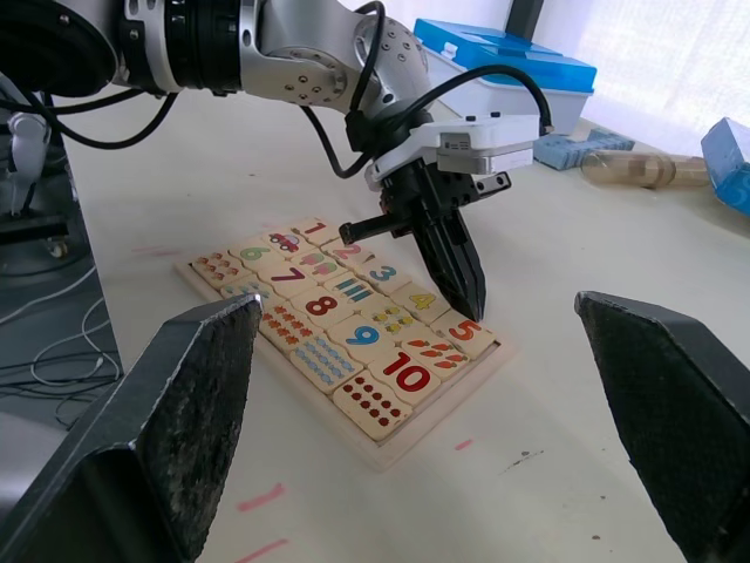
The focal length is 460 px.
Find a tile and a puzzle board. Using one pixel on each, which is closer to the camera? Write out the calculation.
Tile: at (379, 416), depth ≈ 23.3 cm
Puzzle board: at (368, 345), depth ≈ 27.1 cm
Depths: 23.3 < 27.1
Closer: tile
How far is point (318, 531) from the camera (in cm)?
18.7
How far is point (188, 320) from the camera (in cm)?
7.6
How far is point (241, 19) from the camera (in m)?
0.256
